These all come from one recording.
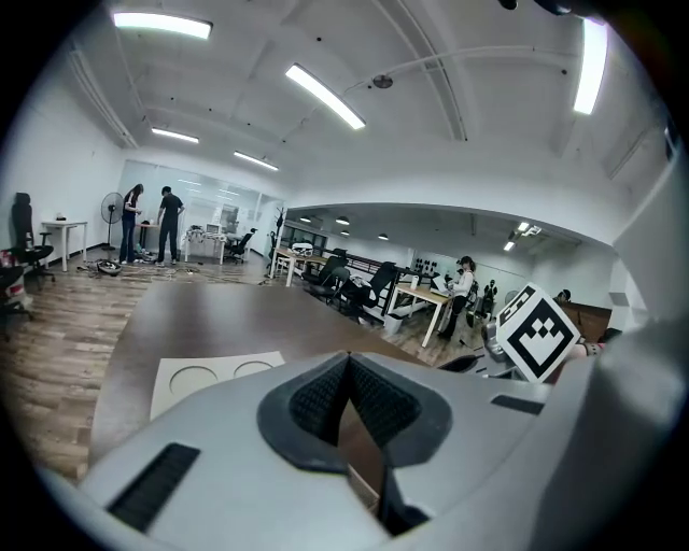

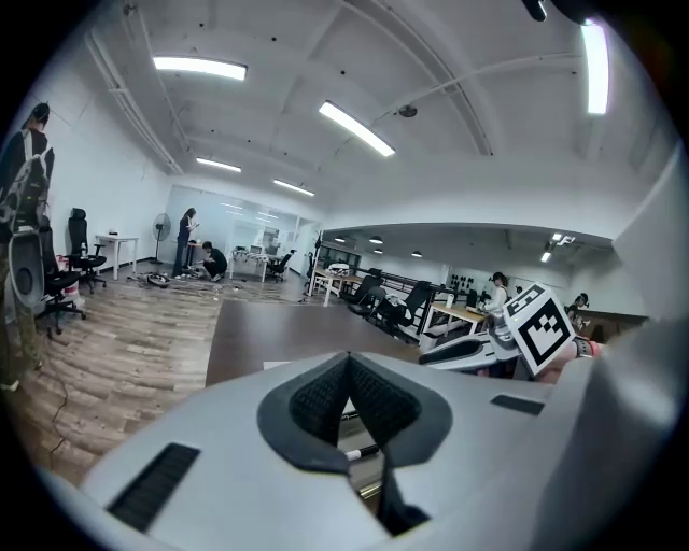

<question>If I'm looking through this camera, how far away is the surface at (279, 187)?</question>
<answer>~4.58 m</answer>
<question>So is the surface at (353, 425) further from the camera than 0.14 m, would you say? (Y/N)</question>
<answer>Y</answer>
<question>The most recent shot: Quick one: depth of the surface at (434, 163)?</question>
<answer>~2.50 m</answer>
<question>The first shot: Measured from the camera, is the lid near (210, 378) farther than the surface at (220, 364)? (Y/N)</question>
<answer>N</answer>
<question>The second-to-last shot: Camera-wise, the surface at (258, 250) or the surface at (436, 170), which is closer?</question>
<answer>The surface at (436, 170)</answer>
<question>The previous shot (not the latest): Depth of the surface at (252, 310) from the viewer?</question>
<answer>~0.57 m</answer>
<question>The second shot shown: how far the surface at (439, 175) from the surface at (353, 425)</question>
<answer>~3.49 m</answer>
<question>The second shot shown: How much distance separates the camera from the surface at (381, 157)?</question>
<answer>~3.02 m</answer>
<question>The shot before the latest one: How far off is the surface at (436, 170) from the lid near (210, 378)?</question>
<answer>~3.15 m</answer>
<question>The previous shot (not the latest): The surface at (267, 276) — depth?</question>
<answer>~3.79 m</answer>
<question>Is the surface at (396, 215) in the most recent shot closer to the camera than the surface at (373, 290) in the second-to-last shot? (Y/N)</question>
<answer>N</answer>
